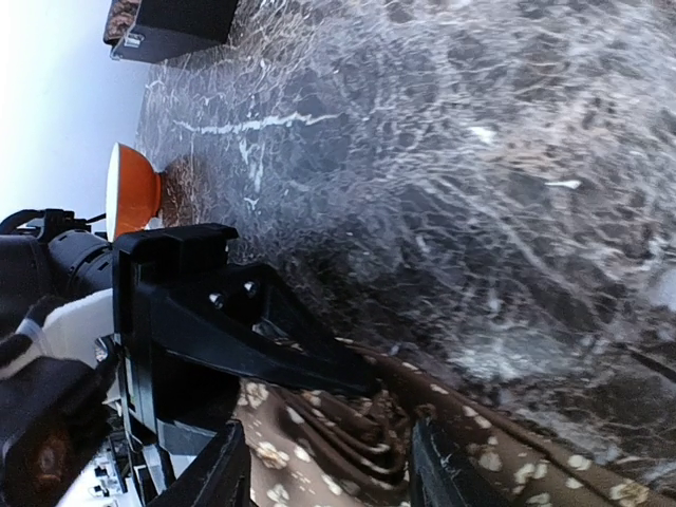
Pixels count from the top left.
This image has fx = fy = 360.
Operator: How far is the surface at 482,50 located from the surface at 429,79 in mm? Format: JSON
Robot: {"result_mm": 22}
Operator: What's the depth of the surface at 579,334 in this frame in mm? Format: JSON
Robot: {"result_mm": 76}
Operator: Work out how far the surface at 238,176 is from the camera's viewpoint. I need it in mm. Format: JSON
Robot: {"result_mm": 221}
Operator: how far past the surface at 489,407 is the surface at 415,147, depth-wise
I need it in mm. Format: JSON
Robot: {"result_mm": 22}
Operator: Estimate the camera's range to the surface at 93,33. I need it in mm. Format: JSON
Robot: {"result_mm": 459}
